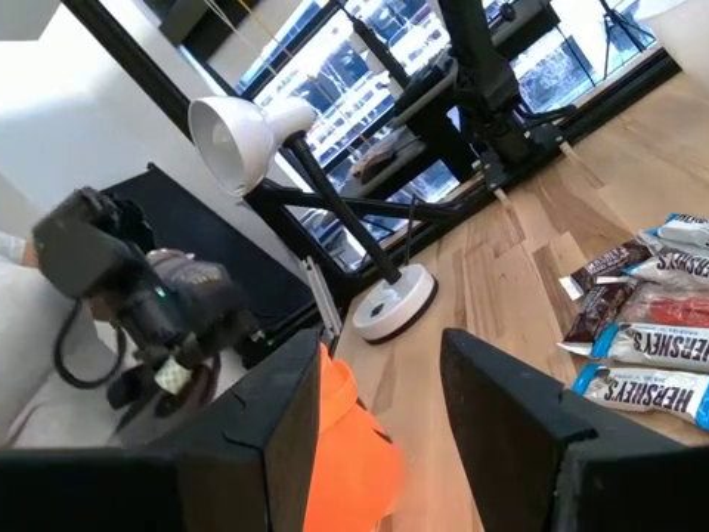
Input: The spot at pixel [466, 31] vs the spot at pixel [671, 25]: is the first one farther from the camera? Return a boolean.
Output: True
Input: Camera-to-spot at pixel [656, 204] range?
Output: The spot at pixel [656, 204] is at a depth of 43.9 centimetres.
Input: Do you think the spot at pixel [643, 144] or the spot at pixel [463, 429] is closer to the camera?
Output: For the spot at pixel [643, 144] versus the spot at pixel [463, 429], closer to the camera is the spot at pixel [463, 429].
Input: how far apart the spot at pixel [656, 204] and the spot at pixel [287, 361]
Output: Taking depth into account, the spot at pixel [656, 204] and the spot at pixel [287, 361] are 45.7 centimetres apart.
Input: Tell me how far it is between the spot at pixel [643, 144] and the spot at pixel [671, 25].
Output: The 3D distance between the spot at pixel [643, 144] and the spot at pixel [671, 25] comes to 12.6 centimetres.
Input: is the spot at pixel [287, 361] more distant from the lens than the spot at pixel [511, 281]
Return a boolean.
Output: False
